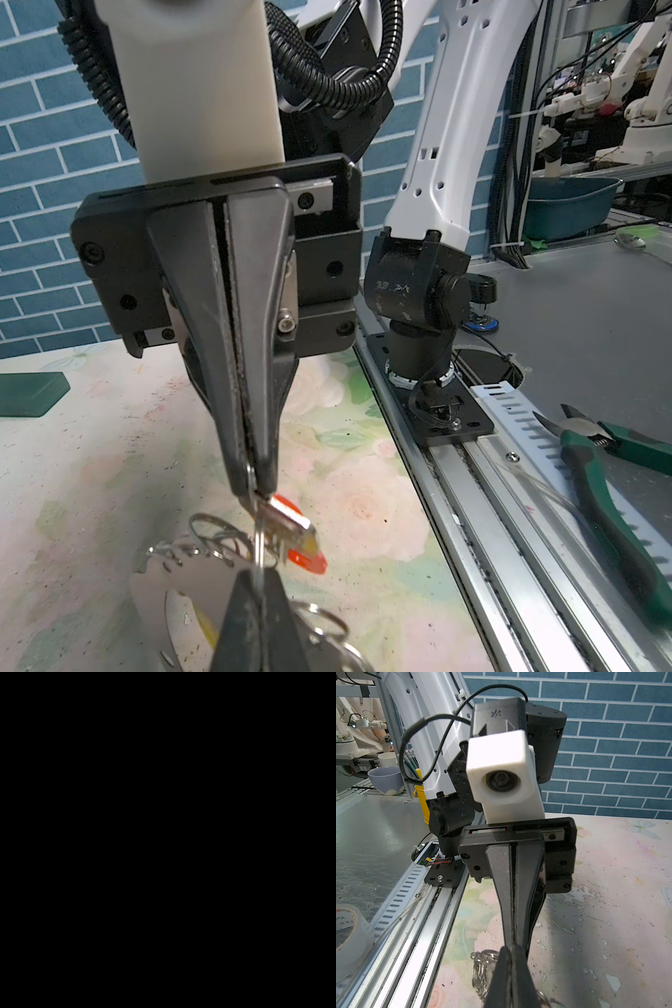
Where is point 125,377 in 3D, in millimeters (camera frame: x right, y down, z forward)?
(-309, 56, 500)

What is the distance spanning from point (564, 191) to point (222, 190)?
2.878 ft

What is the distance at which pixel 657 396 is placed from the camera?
420mm

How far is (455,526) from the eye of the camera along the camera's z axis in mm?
299

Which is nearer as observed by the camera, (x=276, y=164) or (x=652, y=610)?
(x=276, y=164)

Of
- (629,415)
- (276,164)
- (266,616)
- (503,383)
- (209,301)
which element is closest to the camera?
(266,616)

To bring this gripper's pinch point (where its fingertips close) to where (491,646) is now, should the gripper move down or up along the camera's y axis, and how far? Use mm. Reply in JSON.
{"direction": "down", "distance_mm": 115}

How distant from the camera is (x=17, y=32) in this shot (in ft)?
1.51

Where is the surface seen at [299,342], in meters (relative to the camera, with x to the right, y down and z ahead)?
(-0.015, 0.003, 0.145)

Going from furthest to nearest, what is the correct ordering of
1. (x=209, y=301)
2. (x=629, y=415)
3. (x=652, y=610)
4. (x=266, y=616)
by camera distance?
(x=629, y=415) > (x=652, y=610) > (x=209, y=301) > (x=266, y=616)

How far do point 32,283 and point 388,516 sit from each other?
0.70 metres

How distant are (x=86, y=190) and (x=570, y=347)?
70.5cm

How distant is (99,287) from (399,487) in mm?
286

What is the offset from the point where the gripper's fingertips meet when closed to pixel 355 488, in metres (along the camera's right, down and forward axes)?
(0.034, 0.066, 0.241)

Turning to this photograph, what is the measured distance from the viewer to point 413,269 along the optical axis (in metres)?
0.35

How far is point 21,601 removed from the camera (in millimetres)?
233

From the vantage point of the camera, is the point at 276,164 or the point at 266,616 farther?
the point at 276,164

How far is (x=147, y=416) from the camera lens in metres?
0.42

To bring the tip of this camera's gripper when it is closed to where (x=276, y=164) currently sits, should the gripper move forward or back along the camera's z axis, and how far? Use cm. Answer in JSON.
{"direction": "forward", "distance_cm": 4.2}

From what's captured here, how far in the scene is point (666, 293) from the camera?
1.942ft

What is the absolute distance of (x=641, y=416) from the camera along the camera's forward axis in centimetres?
39.5

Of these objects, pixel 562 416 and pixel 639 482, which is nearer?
pixel 639 482

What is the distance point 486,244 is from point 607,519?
1.741 feet

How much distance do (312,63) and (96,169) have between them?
0.52m

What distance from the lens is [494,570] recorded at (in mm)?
272

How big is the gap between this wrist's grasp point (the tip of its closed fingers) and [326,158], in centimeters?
12.0

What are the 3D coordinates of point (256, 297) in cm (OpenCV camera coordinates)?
(-2.1, -0.9, 9.7)
